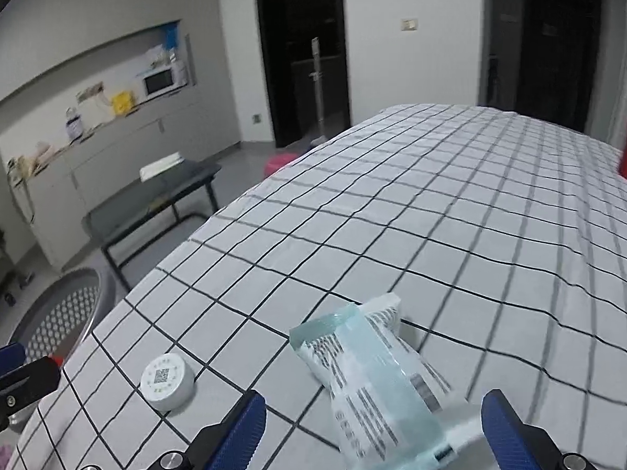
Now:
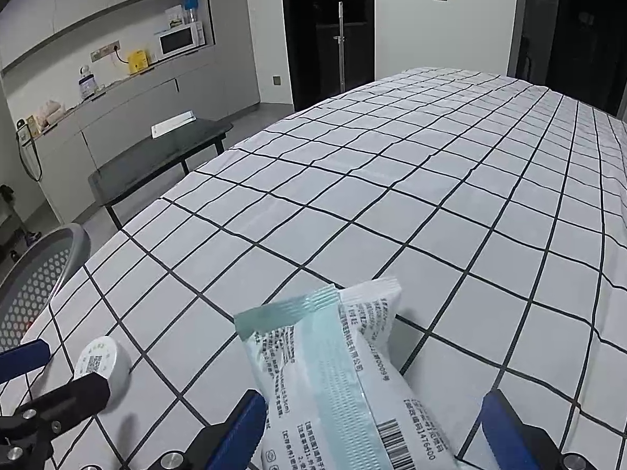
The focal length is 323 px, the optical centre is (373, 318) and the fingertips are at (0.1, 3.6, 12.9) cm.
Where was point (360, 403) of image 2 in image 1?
[396, 367]
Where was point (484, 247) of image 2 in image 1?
[464, 267]
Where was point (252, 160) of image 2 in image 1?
[267, 206]
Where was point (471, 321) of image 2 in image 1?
[459, 320]
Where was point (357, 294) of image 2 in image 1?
[371, 307]
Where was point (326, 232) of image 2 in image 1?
[343, 264]
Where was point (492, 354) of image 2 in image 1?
[477, 341]
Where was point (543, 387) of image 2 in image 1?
[516, 359]
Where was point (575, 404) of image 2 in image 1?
[543, 370]
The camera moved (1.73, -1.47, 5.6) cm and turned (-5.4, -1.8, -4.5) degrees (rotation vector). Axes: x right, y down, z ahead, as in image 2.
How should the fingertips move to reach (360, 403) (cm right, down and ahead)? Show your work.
In image 1: (396, 367)
Lens distortion: small
With the camera's turn undone = (396, 367) rotated by (5.4, 1.8, 4.5) degrees = (403, 338)
Parallax in y = 338 − 403 = -65 px
Pixels from centre = 338 − 318 = 20 px
Depth = (focal length × move down − pixels from centre × move ahead) / parallax = (323 × (-1.47) − 20 × 5.6) / (-65) = (-474.81 − 112) / (-65) = -586.81 / (-65) = 9.0 cm
Right of the camera = (x − centre x) × depth / focal length = (360 − 373) × 9.0 / 323 = -0.4 cm
Down from the camera = (y − centre y) × depth / focal length = (403 − 318) × 9.0 / 323 = 2.4 cm
From the fingertips = (right, down, depth) − fingertips = (-0.4, 2.4, 9.0) − (0.1, 3.6, 12.9) = (-0.5, -1.2, -3.9) cm
Is that point where the fingertips would close? no
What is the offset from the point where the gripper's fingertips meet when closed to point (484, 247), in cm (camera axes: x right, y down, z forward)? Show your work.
In image 1: (464, 267)
Lens distortion: small
With the camera's turn undone = (464, 267) rotated by (5.4, 1.8, 4.5) degrees = (482, 243)
Parallax in y = 243 − 247 = -4 px, too small to triangulate
Depth by eye ≈ 18.1 cm
Right of the camera ≈ 6.6 cm
Down from the camera ≈ -4.2 cm
From the fingertips = (right, down, depth) − fingertips = (6.6, -4.2, 18.1) − (0.1, 3.6, 12.9) = (6.5, -7.8, 5.2) cm
Is that point where the fingertips would close? no
